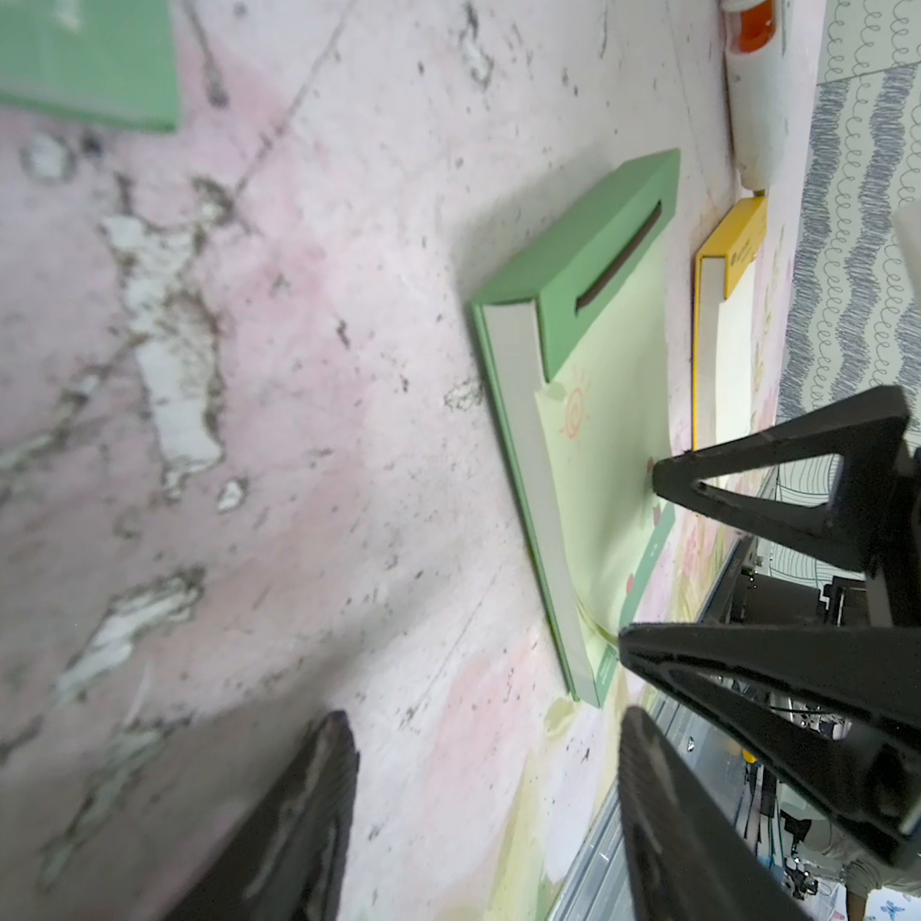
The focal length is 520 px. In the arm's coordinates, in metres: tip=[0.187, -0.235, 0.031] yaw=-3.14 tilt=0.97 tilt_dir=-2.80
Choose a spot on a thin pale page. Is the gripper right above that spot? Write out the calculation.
Thin pale page: at (605, 401)
Going straight down, the gripper lands at: (395, 692)
Offset right in the picture ≈ 0.068 m
Offset up in the picture ≈ 0.053 m
Picture right, in the arm's axes = (cos(yaw), sin(yaw)) = (cos(-3.14), sin(-3.14)) = (-1.000, -0.002)
Picture up, in the arm's axes = (-sin(yaw), cos(yaw)) = (0.002, -1.000)
Move = offset right × picture right + offset up × picture up = 0.068 × (-1.000, -0.002) + 0.053 × (0.002, -1.000) = (-0.068, -0.053) m
Goal = tip + move = (0.187, -0.235) + (-0.068, -0.053) = (0.119, -0.288) m
Distance to move = √((-0.068)² + (-0.053)²) = 0.086 m
Lined up (within 0.02 m)? 0.086 ≥ 0.02, so no
